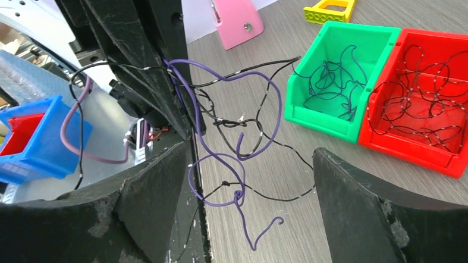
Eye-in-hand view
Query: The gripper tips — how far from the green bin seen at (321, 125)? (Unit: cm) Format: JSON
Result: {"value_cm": 25.9}
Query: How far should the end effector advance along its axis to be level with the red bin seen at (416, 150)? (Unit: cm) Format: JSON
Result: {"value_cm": 9.2}
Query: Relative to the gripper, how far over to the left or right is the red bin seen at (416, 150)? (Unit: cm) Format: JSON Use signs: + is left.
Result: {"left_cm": -20.5}
